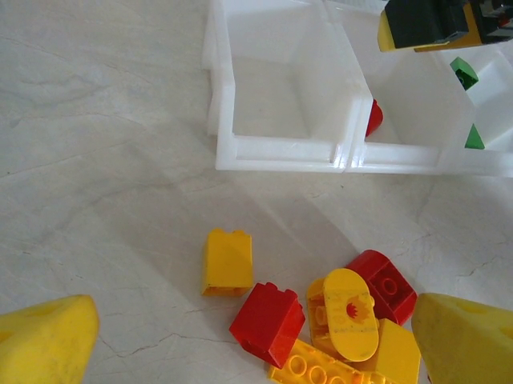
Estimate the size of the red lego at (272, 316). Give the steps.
True size ≈ 5.0 cm
Endpoints: (252, 354), (287, 289)
Apparent size = sqrt((287 - 252)^2 + (354 - 289)^2) = 74 px
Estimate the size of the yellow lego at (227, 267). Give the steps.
True size ≈ 4.5 cm
Endpoints: (227, 233), (227, 295)
Apparent size = 295 - 233 = 62 px
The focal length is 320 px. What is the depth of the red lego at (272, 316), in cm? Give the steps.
Distance from the camera = focal length * true size / apparent size = 320 * 5.0 / 74 = 21.6 cm
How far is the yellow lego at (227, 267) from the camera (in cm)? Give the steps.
Distance from the camera = focal length * true size / apparent size = 320 * 4.5 / 62 = 23.2 cm
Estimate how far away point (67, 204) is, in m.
0.237
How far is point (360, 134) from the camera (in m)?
0.278
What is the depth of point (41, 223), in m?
0.226
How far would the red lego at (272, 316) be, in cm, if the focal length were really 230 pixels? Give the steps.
Distance from the camera = focal length * true size / apparent size = 230 * 5.0 / 74 = 15.5 cm
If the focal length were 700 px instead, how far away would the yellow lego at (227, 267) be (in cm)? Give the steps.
Distance from the camera = focal length * true size / apparent size = 700 * 4.5 / 62 = 50.8 cm
